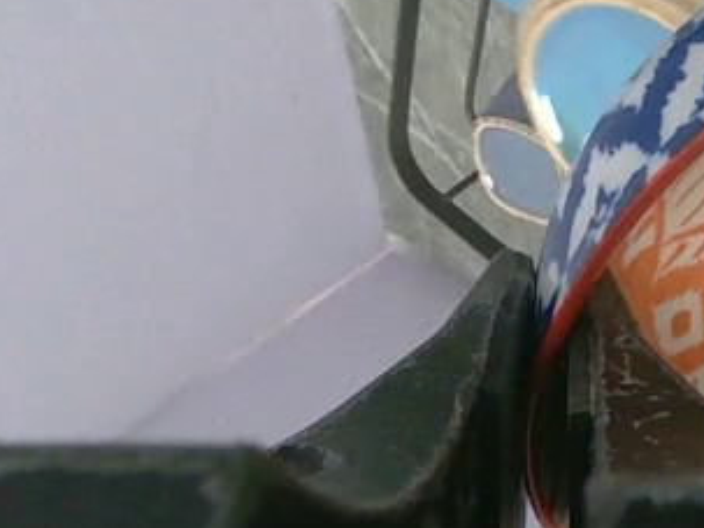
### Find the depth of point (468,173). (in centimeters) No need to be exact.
58 cm

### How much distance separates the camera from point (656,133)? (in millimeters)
104 mm

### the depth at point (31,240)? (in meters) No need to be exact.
0.55 m

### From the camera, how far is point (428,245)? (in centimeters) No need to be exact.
67 cm

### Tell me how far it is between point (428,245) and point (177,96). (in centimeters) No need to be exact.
20 cm

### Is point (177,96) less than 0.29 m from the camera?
No

